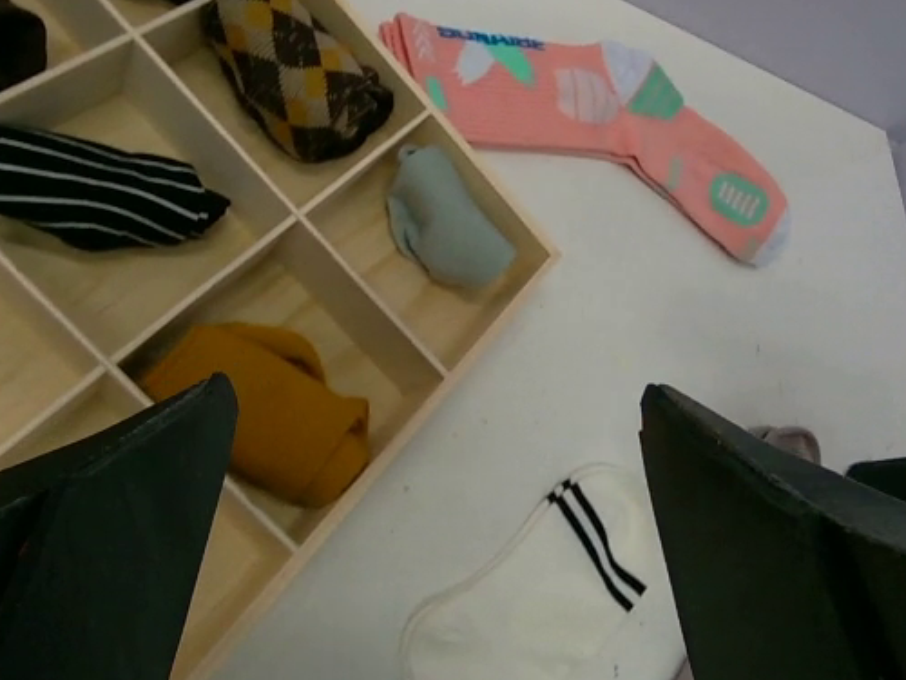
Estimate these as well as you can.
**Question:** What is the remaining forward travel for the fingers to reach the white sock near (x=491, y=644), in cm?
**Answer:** 2.3cm

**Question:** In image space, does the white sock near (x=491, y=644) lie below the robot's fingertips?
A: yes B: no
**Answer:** A: yes

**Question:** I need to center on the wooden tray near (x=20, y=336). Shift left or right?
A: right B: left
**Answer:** B: left

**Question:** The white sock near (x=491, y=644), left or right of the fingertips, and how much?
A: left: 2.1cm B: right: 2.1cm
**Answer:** B: right: 2.1cm

